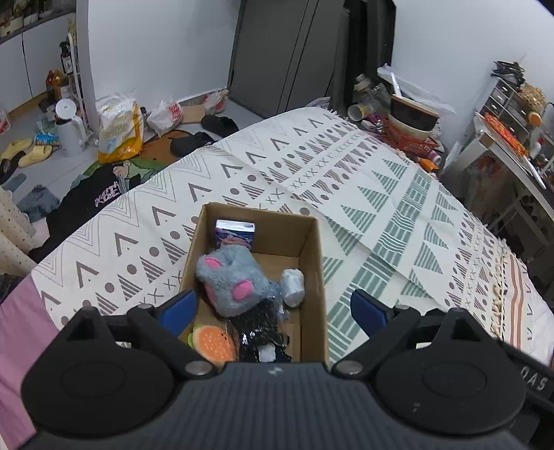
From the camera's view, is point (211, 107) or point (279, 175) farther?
point (211, 107)

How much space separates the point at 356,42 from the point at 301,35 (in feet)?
1.91

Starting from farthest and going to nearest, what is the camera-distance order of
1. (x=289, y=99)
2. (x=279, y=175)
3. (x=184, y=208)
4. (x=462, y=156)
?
(x=289, y=99) → (x=462, y=156) → (x=279, y=175) → (x=184, y=208)

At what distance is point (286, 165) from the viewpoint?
1.779 ft

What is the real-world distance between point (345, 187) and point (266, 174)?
171mm

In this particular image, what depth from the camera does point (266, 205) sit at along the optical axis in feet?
1.50

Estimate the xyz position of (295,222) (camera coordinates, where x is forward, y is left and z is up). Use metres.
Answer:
(0.345, -0.028, 0.011)

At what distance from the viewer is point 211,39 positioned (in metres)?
1.17

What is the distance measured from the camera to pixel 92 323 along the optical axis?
0.229ft

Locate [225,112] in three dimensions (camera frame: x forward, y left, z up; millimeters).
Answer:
(1464, 301, 736)

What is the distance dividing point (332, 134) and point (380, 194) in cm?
22.1

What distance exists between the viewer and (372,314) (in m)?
0.11

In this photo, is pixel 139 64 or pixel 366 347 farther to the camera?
pixel 139 64

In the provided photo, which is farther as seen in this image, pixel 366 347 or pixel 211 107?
pixel 211 107

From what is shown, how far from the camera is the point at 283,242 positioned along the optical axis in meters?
0.38

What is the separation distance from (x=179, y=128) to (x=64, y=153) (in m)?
0.68

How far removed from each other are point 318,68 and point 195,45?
69.5 centimetres

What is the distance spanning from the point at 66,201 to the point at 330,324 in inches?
40.12

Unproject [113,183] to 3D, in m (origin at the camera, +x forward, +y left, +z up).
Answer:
(0.836, 0.611, 0.182)

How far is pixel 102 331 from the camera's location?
0.07m

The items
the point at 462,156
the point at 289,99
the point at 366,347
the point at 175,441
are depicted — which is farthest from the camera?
the point at 289,99

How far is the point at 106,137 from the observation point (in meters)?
0.93

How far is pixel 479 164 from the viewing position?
2.562 ft
